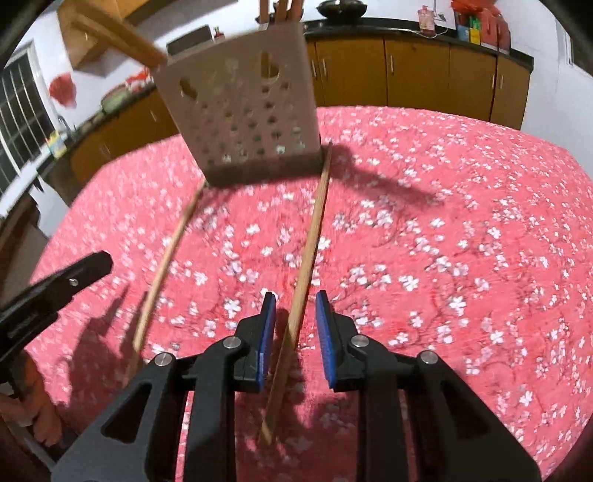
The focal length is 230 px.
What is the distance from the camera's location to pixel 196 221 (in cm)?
20.4

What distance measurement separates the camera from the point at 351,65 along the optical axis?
95.7 cm

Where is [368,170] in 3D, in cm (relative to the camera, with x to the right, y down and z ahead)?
(6.9, -6.7, 20.4)

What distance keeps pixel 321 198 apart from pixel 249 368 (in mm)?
148

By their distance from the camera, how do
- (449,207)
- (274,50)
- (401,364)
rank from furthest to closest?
1. (449,207)
2. (274,50)
3. (401,364)

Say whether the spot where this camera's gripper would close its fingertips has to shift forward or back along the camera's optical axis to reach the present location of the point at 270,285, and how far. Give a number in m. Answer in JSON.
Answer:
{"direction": "forward", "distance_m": 0.020}

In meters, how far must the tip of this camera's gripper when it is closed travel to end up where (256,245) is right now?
0.062

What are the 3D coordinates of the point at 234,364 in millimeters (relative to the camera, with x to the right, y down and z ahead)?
(-22, 44, 71)

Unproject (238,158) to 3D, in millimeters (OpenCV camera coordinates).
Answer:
(-56, -79, 206)

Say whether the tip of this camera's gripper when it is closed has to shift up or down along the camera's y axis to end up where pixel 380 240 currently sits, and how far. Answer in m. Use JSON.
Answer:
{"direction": "up", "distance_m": 0.037}

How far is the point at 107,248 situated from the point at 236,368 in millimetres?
263

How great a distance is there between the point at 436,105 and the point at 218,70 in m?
1.482

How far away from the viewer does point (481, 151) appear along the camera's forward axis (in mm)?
203

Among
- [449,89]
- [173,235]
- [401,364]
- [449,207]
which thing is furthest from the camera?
[449,89]

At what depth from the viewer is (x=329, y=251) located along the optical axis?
15.6cm

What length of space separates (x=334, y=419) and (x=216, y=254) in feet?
0.469

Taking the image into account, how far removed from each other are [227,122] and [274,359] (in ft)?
0.611

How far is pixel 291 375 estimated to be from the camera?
0.111 m

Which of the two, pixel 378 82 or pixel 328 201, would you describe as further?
pixel 378 82

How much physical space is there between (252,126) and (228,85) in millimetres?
44

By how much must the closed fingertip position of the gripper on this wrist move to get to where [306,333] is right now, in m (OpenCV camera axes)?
(0.005, 0.017, -0.004)

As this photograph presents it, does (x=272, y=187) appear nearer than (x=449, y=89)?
Yes

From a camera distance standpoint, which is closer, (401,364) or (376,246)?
(401,364)

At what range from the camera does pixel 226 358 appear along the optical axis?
69 mm

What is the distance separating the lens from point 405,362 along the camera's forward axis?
6.9cm

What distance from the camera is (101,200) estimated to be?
311mm

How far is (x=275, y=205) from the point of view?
19.5 centimetres
